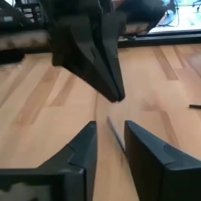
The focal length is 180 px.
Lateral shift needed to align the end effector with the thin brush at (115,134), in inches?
It's 0.6 in right.
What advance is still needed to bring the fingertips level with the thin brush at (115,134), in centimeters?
Something like 13.4 cm.
